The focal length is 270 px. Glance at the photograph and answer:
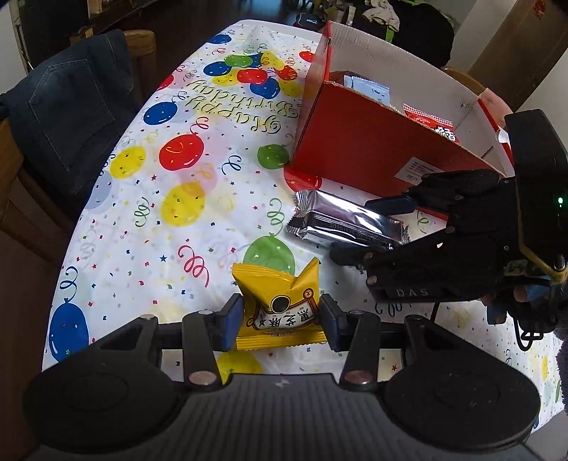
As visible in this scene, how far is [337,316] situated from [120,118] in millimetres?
507

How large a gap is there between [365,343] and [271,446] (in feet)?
0.165

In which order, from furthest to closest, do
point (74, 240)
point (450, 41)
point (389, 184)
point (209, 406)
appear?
point (450, 41), point (389, 184), point (74, 240), point (209, 406)

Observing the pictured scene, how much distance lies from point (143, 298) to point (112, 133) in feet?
1.243

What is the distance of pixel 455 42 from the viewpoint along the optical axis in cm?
132.9

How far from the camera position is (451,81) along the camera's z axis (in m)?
0.301

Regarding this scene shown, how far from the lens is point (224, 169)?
0.250m

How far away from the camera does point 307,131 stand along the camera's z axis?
21.9 centimetres

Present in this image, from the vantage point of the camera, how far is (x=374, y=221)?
240mm

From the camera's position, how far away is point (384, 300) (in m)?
0.168

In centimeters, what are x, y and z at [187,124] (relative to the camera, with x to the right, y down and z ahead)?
(-10.5, -12.6, 26.7)

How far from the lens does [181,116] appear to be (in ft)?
0.892

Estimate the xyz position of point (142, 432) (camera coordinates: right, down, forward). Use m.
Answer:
(-0.028, 0.040, 0.037)

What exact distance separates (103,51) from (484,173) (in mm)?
559

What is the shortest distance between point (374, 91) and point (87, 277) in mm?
354

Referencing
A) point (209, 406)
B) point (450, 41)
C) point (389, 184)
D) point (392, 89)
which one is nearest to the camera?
point (209, 406)

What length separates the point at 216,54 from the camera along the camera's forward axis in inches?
13.75

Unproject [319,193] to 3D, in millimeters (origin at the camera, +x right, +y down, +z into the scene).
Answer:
(35, -39, 238)

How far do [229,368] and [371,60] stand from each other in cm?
42.1

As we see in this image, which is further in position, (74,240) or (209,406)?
(74,240)

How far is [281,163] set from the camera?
26.6 cm

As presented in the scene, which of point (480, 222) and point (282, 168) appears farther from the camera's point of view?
point (282, 168)

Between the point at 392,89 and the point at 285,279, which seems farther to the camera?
the point at 392,89
